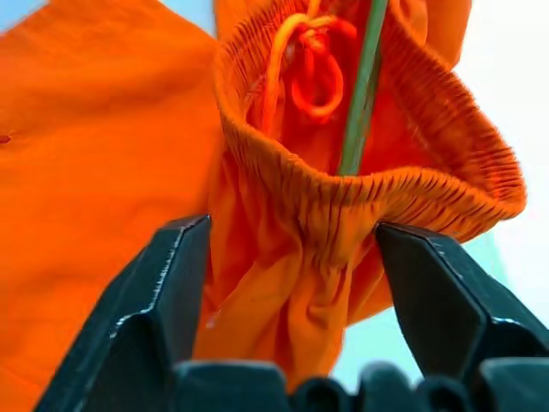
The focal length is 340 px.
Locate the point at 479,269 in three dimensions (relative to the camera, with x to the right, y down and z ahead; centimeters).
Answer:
(4.3, 1.3, 6.8)

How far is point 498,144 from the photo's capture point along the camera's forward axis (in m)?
0.107

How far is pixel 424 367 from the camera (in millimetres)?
77

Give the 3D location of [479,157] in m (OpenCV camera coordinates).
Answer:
(0.069, -0.015, 0.110)

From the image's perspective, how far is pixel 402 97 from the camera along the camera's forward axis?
132 mm

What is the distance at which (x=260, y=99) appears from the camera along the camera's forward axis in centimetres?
12.4

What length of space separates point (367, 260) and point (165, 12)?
0.229m

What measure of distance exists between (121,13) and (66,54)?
0.049m

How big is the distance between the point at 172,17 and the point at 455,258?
248 millimetres

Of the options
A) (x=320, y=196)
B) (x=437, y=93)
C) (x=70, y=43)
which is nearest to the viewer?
(x=320, y=196)

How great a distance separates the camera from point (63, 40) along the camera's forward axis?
21.6 cm

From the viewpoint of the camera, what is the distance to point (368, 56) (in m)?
0.120

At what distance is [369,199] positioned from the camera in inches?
3.41

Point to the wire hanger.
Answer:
(362, 95)

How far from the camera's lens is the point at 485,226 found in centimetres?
10.2

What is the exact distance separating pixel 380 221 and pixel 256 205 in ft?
0.124

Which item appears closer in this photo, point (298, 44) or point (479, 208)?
point (479, 208)

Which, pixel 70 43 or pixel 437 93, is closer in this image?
pixel 437 93
